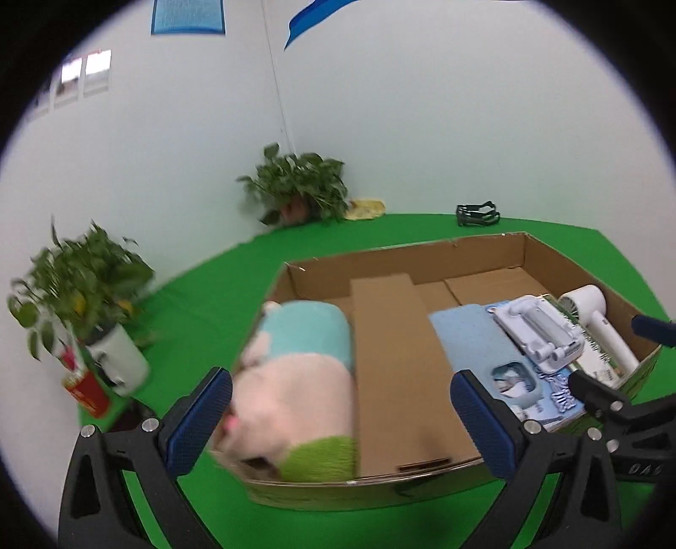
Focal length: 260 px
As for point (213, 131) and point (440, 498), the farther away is point (213, 131).
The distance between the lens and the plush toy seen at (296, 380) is 18.5 centimetres.
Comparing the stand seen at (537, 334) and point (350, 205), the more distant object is point (350, 205).
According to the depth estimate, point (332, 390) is 18.9 centimetres from the camera.
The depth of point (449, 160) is 84.3 centimetres.
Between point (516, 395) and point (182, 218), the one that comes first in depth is point (516, 395).
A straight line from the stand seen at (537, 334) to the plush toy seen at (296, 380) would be 23.9 centimetres long.
